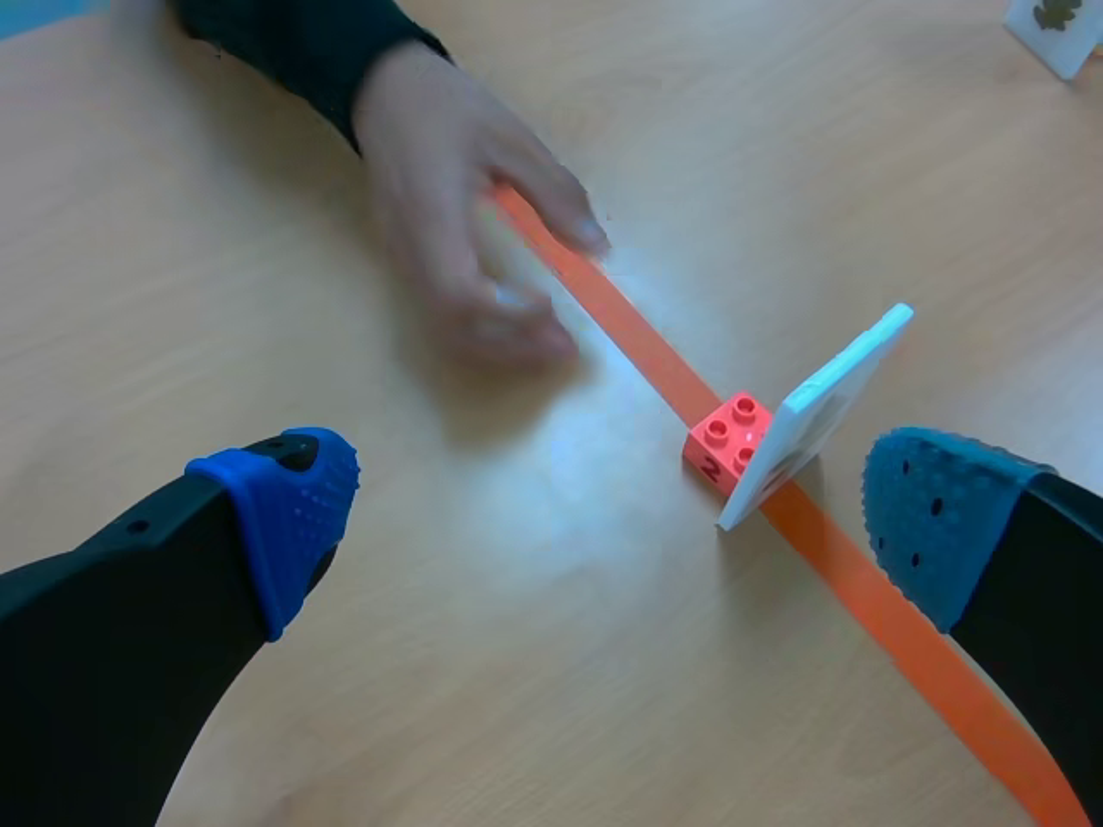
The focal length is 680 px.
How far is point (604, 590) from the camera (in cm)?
25.2
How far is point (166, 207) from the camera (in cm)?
34.8
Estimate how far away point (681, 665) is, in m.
0.239
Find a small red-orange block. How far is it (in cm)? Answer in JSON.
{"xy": [721, 443], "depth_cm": 25.6}
